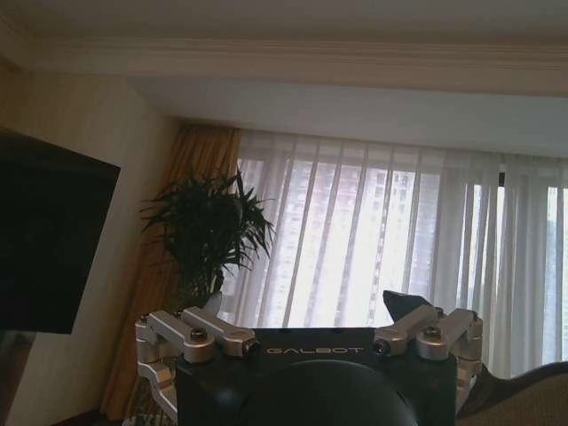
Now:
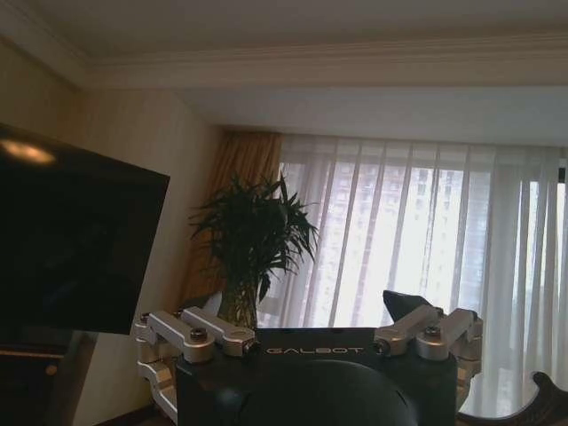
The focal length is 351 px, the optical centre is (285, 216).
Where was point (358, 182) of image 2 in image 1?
[316, 180]
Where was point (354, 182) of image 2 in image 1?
[311, 180]
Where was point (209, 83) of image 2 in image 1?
[166, 73]
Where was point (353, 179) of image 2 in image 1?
[311, 177]
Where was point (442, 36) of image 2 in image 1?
[397, 41]
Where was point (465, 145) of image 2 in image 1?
[417, 149]
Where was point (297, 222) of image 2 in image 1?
[253, 217]
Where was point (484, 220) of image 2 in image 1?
[432, 220]
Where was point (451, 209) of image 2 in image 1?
[403, 209]
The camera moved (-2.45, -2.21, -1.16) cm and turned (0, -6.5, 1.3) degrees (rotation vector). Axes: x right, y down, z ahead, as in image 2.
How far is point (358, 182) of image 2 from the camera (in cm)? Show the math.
Match in image 1: (316, 180)
Lens distortion: small
Corrected for the turn = (316, 180) rotated by (0, 6.5, -1.3) degrees = (356, 178)
Disparity in y = 178 - 182 = -4 px, too small to triangulate
Depth ≈ 262.7 cm
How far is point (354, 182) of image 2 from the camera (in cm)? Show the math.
Match in image 1: (311, 180)
Lens distortion: small
Corrected for the turn = (311, 180) rotated by (0, 6.5, -1.3) degrees = (351, 178)
Disparity in y = 178 - 182 = -4 px, too small to triangulate
Depth ≈ 263.5 cm
